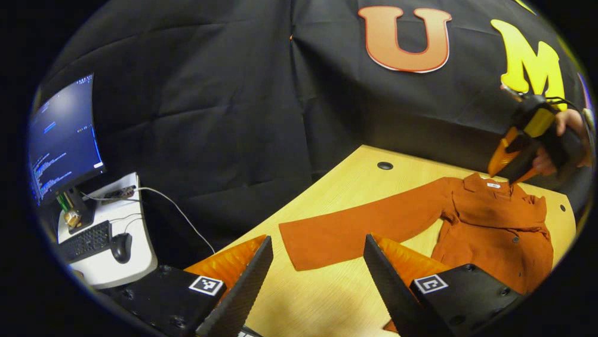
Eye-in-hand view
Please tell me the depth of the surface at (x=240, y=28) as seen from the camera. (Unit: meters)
0.478
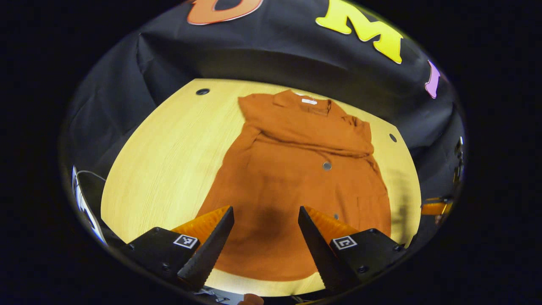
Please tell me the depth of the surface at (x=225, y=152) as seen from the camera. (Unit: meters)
0.272
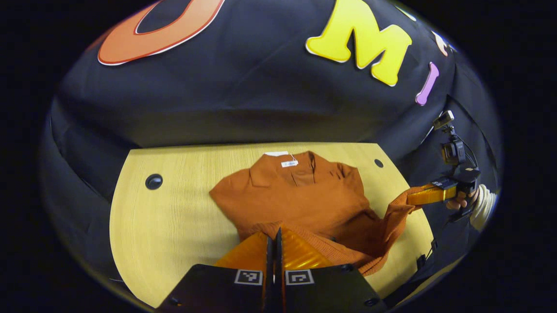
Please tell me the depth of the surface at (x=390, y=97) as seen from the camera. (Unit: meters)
0.386
